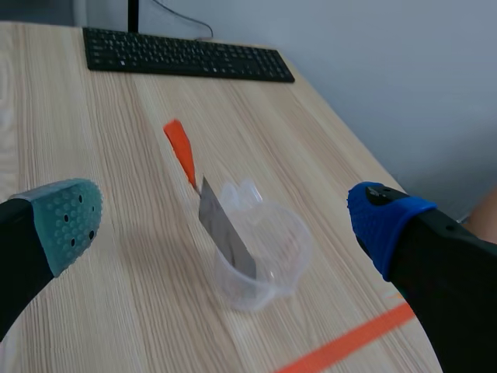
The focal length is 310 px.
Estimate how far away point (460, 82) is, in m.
0.71
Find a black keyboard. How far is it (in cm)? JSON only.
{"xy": [112, 50], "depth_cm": 52.2}
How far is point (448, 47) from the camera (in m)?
0.68
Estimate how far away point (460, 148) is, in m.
0.81
